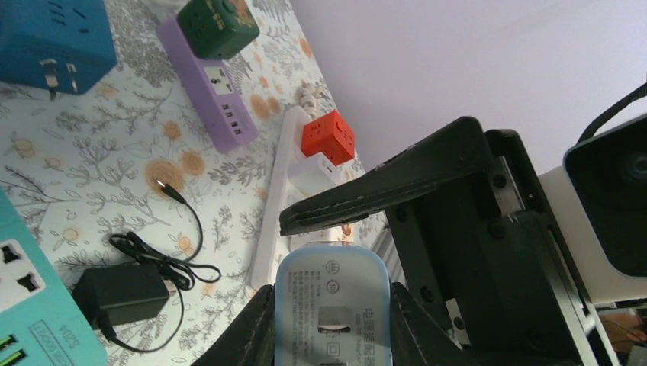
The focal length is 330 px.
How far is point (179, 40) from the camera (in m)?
0.358
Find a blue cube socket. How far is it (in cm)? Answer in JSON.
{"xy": [57, 47], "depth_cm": 21.4}
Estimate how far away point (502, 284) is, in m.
0.125
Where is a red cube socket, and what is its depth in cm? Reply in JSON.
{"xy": [329, 135], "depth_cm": 47.1}
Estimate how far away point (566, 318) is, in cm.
10.9
